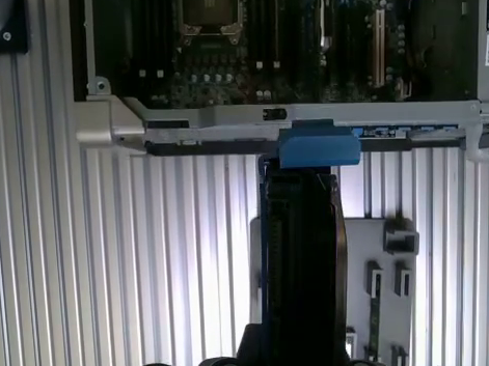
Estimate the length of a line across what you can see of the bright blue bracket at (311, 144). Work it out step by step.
Real size ≈ 2.3 cm
Edges: (279, 144), (359, 144)
Size in pixels = 359 - 279 = 80 px
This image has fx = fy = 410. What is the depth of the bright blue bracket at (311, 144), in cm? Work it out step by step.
Depth = focal length * real size / size in pixels = 410 * 2.3 / 80 = 11.8 cm
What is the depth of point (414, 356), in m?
0.549
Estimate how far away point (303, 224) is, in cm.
12.0
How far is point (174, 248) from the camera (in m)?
0.529
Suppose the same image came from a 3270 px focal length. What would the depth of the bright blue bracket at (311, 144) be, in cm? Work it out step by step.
Depth = focal length * real size / size in pixels = 3270 * 2.3 / 80 = 94.0 cm
